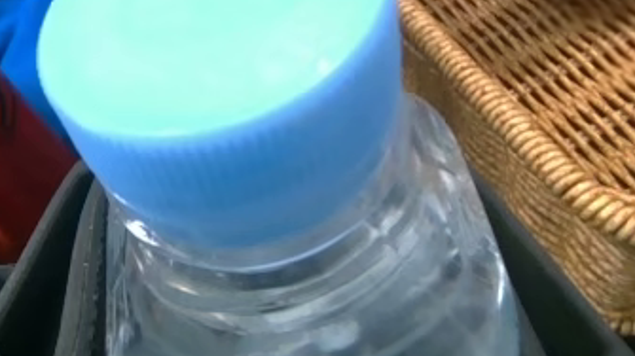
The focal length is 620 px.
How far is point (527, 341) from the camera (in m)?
0.090
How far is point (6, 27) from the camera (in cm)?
31.6
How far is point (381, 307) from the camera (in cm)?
8.3
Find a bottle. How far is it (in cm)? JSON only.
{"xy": [315, 334], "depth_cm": 8.2}
